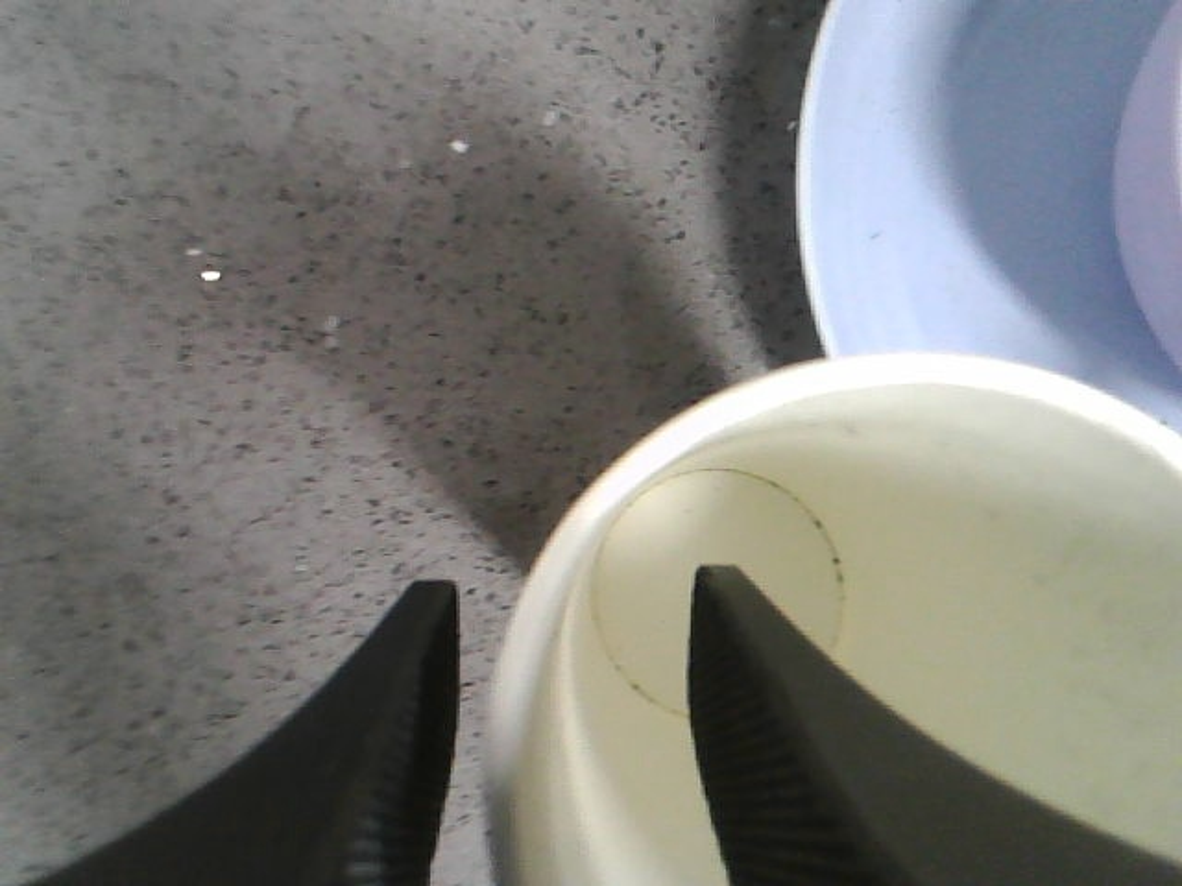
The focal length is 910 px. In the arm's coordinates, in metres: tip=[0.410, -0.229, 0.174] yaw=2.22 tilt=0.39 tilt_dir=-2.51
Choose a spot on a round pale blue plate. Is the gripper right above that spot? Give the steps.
Round pale blue plate: at (963, 120)
Spot straight below the gripper: (571, 630)
Offset right in the image ~ 0.091 m
Offset up in the image ~ 0.097 m
Image right, in the arm's axes = (cos(yaw), sin(yaw)) = (cos(2.22), sin(2.22)) = (-0.605, 0.797)
Image up, in the arm's axes = (-sin(yaw), cos(yaw)) = (-0.797, -0.605)
Move = offset right * image right + offset up * image up = 0.091 * (-0.605, 0.797) + 0.097 * (-0.797, -0.605) = (-0.132, 0.014) m
Target = tip + move = (0.410, -0.229) + (-0.132, 0.014) = (0.278, -0.215) m
Length of the move = sqrt((-0.132)**2 + 0.014**2) = 0.133 m
Lined up (within 0.02 m)? 0.133 >= 0.02, so no
